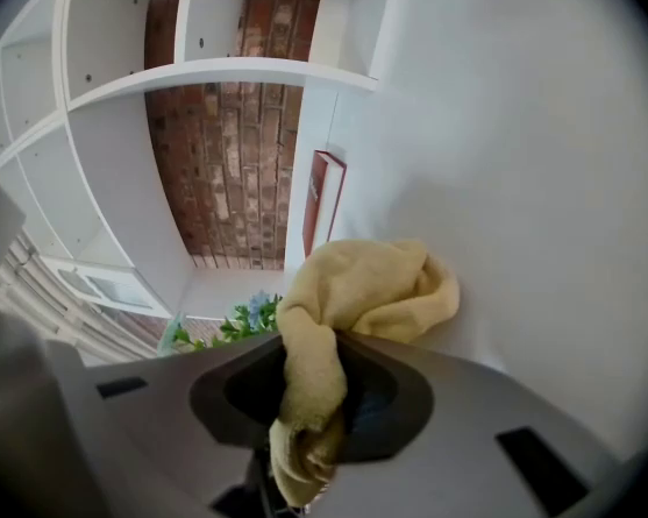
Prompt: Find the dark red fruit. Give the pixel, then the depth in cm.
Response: I can't tell, because I don't see any dark red fruit.

Prompt: The spot at 382,311 further away than the spot at 198,278? Answer yes or no.
Response: no

Prompt: Find a yellow cloth and give the pixel.
Response: 367,289

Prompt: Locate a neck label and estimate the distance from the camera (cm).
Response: I can't find the neck label in this picture.

